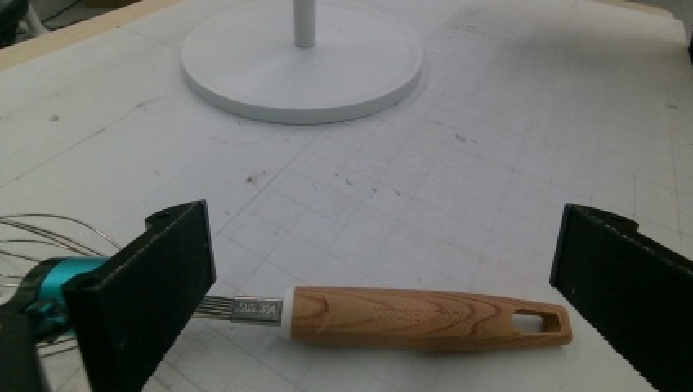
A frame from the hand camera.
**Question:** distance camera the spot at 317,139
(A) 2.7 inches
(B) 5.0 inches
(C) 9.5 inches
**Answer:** (C)

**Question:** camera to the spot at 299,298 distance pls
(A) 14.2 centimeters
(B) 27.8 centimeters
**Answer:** (A)

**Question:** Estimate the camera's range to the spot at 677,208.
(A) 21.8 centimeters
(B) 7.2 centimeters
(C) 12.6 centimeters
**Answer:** (A)

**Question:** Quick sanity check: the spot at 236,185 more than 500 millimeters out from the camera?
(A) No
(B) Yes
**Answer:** (A)

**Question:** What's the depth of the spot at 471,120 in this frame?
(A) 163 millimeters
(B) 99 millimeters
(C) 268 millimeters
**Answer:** (C)

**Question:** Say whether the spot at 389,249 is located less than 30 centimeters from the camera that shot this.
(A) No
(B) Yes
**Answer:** (B)

